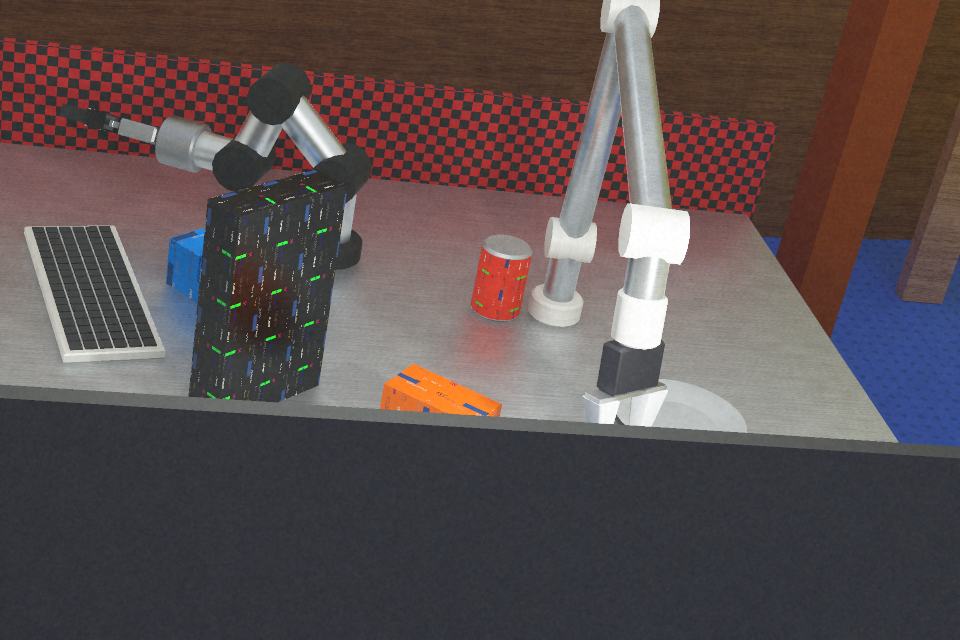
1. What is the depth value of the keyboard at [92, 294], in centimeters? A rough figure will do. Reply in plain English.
211cm.
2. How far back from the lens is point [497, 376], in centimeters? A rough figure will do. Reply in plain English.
214cm from the camera.
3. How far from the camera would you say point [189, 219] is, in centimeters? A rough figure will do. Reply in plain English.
Estimated at 239cm.
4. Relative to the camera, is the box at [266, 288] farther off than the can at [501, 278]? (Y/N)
N
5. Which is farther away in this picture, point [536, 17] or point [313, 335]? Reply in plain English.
It would be point [536, 17].
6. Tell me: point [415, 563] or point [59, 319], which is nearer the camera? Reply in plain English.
Point [415, 563], by the look of it.
